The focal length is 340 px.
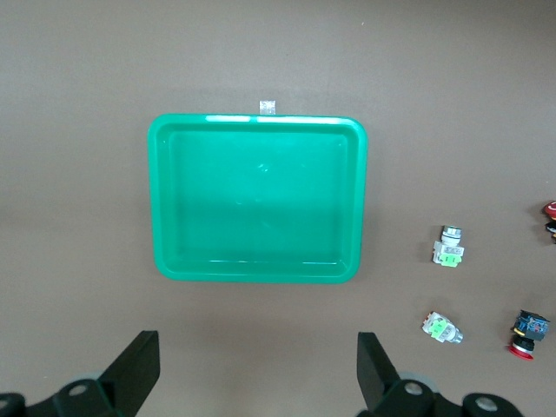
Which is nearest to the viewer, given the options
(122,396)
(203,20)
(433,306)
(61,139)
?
(122,396)

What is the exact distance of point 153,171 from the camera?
1.690ft

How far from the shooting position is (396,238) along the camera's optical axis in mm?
568

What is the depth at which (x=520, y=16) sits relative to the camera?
49.7 centimetres

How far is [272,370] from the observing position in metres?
0.620

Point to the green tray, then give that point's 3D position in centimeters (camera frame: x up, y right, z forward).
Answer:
(161,199), at (2.0, -18.7, 52.7)

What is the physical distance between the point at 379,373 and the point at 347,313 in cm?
50.3

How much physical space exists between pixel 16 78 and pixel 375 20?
0.558m

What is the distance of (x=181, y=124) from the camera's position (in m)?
0.508

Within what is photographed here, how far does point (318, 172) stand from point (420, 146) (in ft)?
0.554

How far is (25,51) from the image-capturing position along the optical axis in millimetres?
511

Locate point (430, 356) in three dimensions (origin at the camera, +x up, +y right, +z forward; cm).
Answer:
(-26.5, 27.5, 61.3)

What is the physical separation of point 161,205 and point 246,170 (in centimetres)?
14.5

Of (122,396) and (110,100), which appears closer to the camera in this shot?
(122,396)

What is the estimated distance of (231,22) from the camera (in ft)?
1.644

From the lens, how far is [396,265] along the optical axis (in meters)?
0.578

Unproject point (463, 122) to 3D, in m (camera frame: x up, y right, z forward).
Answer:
(0.143, 0.289, 0.528)

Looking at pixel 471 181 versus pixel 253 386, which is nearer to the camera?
pixel 471 181
